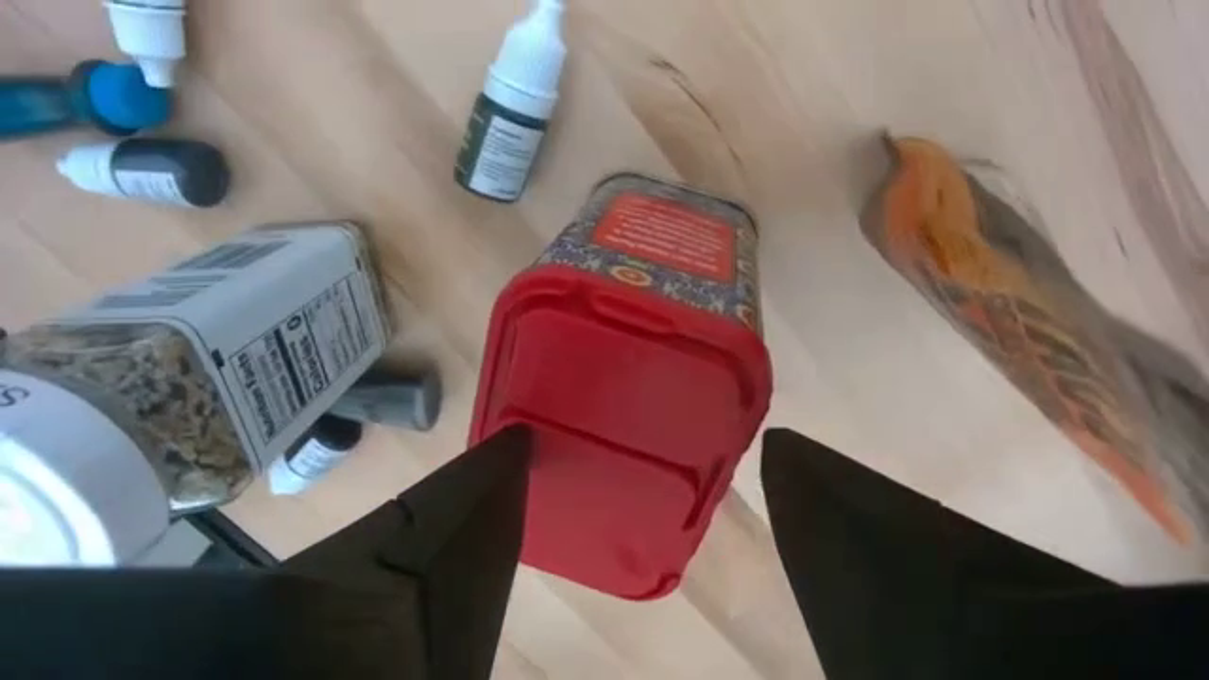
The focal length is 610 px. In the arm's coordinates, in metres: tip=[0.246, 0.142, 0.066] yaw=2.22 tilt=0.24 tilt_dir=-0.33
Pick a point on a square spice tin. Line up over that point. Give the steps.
Square spice tin: pixel (631, 442)
Going straight down, the gripper lands at: (658, 445)
Offset right in the picture ≈ -0.005 m
Offset up in the picture ≈ 0.000 m
Picture right, in the arm's axes = (cos(yaw), sin(yaw)) = (cos(2.22), sin(2.22)) = (-0.605, 0.797)
Picture up, in the arm's axes = (-sin(yaw), cos(yaw)) = (-0.797, -0.605)
Move = offset right × picture right + offset up × picture up = -0.005 × (-0.605, 0.797) + 0.000 × (-0.797, -0.605) = (0.003, -0.004) m
Target = tip + move = (0.246, 0.142) + (0.003, -0.004) = (0.249, 0.138) m
Length of the move = √(0.003² + (-0.004)²) = 0.005 m
Lined up before the move (within 0.02 m)? 0.005 < 0.02, so yes
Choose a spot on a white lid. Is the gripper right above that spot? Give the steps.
White lid: pixel (72, 476)
Going straight down, the gripper lands at: (658, 445)
Offset right in the picture ≈ -0.096 m
Offset up in the picture ≈ 0.000 m
Picture right, in the arm's axes = (cos(yaw), sin(yaw)) = (cos(2.22), sin(2.22)) = (-0.605, 0.797)
Picture up, in the arm's axes = (-sin(yaw), cos(yaw)) = (-0.797, -0.605)
Move = offset right × picture right + offset up × picture up = -0.096 × (-0.605, 0.797) + 0.000 × (-0.797, -0.605) = (0.058, -0.077) m
Target = tip + move = (0.246, 0.142) + (0.058, -0.077) = (0.304, 0.065) m
Length of the move = √(0.058² + (-0.077)²) = 0.096 m
Lined up (within 0.02 m)? 0.096 ≥ 0.02, so no
